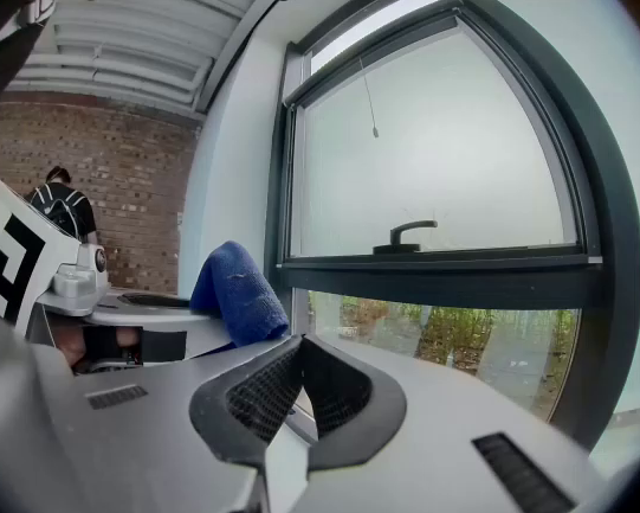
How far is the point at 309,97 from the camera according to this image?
63.6 cm

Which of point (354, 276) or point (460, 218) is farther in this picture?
point (354, 276)

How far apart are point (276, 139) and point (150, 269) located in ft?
4.377

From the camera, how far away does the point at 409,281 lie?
349 millimetres

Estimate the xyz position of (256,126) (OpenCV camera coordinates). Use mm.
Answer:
(-261, -549, 619)

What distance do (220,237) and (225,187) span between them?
183mm

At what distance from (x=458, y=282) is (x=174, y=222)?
166.3 cm

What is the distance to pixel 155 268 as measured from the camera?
1.069 metres

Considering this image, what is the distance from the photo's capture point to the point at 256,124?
619 millimetres

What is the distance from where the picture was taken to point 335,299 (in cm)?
65.7

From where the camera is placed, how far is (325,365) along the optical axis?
8.5 cm

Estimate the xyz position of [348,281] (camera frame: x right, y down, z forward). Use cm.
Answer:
(7.3, 6.4, 45.7)

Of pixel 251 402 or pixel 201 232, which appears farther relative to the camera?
pixel 201 232

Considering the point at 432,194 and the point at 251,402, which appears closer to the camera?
the point at 251,402

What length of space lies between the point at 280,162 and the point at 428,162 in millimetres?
551

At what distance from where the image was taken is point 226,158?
560mm

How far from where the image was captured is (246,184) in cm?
60.8
